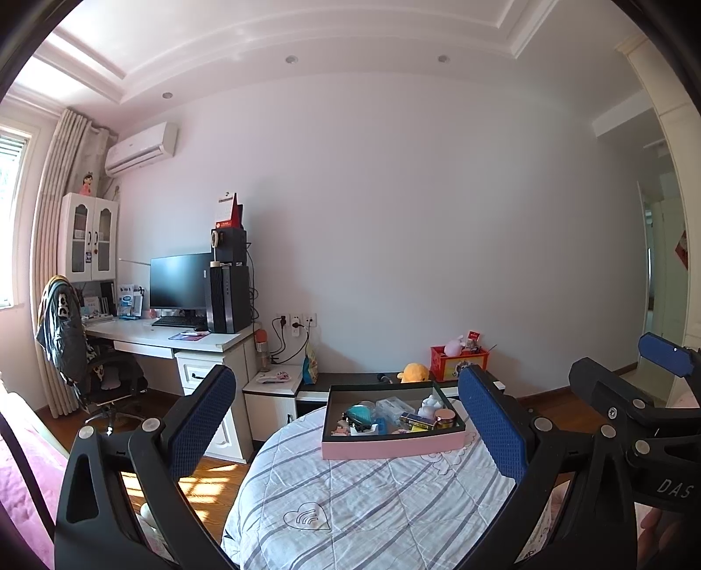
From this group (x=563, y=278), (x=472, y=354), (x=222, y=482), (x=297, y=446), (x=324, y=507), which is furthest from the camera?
(x=563, y=278)

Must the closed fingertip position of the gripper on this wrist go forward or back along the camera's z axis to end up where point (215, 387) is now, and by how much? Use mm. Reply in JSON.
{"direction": "back", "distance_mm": 42}

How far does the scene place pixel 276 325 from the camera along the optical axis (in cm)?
168.9

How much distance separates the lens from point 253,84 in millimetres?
1632

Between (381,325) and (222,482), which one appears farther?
(381,325)

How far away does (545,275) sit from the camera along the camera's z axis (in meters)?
1.625

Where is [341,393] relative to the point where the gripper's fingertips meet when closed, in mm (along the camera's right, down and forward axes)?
(-9, 241, 544)

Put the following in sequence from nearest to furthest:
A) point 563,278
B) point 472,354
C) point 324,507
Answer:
1. point 324,507
2. point 472,354
3. point 563,278

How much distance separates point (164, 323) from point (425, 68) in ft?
8.780

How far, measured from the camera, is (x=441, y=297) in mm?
1663

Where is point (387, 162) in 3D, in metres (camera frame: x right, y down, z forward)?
(0.282, -0.838, 1.639)

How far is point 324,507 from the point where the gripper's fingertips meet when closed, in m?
0.352

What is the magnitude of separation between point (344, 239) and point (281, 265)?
432 millimetres

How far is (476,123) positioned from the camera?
1593 millimetres

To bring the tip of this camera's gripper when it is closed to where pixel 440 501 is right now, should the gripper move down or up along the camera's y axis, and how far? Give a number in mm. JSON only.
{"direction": "down", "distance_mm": 299}

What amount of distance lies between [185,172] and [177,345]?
1364 millimetres

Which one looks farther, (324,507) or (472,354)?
(472,354)

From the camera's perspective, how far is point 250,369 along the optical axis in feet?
4.840

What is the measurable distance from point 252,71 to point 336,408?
7.275ft

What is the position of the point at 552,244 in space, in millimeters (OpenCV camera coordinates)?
(1597, -343, 1611)

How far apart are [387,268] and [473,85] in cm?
174.3

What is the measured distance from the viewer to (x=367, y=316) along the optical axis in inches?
66.29

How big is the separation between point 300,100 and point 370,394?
6.465ft

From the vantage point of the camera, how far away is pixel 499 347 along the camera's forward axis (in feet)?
5.460

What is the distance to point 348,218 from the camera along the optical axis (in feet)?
5.455

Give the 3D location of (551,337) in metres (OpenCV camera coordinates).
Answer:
(1.627, 0.380, 1.643)
